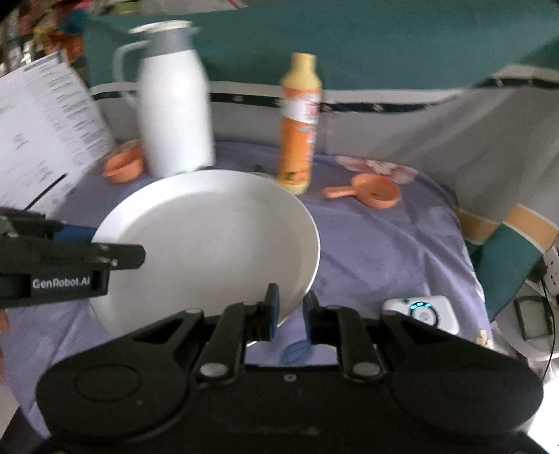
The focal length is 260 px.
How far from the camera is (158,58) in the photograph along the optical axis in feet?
1.081

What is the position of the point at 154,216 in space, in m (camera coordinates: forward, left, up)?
(0.200, 0.114, 0.011)

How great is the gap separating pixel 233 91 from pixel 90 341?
0.505 metres

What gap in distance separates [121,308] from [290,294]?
114 millimetres

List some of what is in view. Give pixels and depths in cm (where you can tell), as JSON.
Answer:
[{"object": "orange handled cup", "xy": [376, 192], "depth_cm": 45.4}, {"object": "printed sheet", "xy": [45, 129]}]

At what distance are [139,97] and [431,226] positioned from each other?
1.870 feet

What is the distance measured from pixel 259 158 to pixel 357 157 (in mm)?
205

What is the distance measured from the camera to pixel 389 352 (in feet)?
0.238

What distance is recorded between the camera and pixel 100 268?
0.431ft

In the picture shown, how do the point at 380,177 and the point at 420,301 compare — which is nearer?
the point at 420,301

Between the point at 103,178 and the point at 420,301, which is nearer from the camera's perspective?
the point at 420,301

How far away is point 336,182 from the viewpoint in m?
0.477

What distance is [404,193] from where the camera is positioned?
461 mm

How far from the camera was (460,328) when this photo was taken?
0.856ft

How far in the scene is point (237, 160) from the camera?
1.725ft

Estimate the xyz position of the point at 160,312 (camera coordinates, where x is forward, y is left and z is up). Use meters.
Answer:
(0.147, 0.084, -0.054)

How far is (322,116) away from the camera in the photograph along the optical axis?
432mm

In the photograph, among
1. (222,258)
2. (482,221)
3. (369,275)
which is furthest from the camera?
(482,221)
